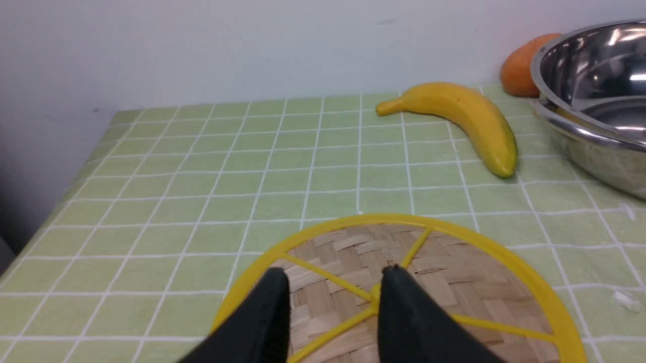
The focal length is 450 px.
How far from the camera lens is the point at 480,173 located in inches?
16.06

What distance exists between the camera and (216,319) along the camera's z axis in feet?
1.008

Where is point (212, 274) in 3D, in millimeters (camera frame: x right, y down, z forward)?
(-86, 67, 349)

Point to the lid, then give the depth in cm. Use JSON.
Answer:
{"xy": [454, 273], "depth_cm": 30.0}

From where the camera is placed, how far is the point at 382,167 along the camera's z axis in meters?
0.433

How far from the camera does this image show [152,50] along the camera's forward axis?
1.759ft

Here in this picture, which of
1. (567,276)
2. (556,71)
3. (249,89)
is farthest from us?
(249,89)

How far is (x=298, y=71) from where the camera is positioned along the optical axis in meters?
0.547

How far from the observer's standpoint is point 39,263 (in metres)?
0.382

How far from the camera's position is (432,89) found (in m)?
0.489

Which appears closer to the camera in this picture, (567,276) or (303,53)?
(567,276)

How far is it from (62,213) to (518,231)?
0.406 m

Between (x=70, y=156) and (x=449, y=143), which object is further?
(x=70, y=156)

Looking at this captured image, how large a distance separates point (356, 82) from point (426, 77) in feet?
0.276

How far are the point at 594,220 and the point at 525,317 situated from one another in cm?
12.5

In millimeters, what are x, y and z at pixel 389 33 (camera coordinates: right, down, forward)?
(72, -173, 513)

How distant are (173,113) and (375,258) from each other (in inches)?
14.58

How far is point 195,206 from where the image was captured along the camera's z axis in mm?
420
